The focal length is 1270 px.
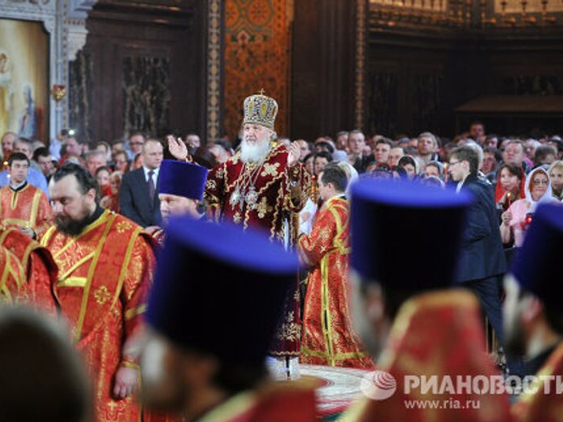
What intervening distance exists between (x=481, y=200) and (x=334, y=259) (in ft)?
4.16

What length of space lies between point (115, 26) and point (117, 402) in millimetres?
15408

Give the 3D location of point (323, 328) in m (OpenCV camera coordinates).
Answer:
(0.34, 0.97, 10.37)

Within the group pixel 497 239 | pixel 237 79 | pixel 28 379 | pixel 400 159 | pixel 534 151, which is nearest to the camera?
pixel 28 379

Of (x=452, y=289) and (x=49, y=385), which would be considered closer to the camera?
(x=49, y=385)

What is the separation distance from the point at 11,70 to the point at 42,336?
1789 cm

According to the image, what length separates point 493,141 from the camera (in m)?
19.2

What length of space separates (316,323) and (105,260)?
4.44 metres

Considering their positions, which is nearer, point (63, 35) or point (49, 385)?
point (49, 385)

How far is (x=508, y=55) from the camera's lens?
89.5 ft

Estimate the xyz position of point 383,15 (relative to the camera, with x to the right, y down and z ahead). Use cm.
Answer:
(205, -394, 2549)

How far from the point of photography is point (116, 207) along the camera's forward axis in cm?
1257

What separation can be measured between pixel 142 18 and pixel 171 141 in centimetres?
1332

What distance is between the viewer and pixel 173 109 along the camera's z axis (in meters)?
21.7

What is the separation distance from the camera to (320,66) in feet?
76.6

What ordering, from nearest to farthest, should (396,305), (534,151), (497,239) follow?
(396,305) → (497,239) → (534,151)

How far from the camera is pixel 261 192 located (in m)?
8.89

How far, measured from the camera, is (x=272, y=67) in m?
23.9

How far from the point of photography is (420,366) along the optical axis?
8.53 feet

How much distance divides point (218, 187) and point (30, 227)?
2604 mm

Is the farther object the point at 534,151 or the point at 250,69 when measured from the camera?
the point at 250,69

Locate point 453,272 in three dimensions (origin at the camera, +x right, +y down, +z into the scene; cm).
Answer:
(37, 13, 274)

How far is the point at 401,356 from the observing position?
8.51ft
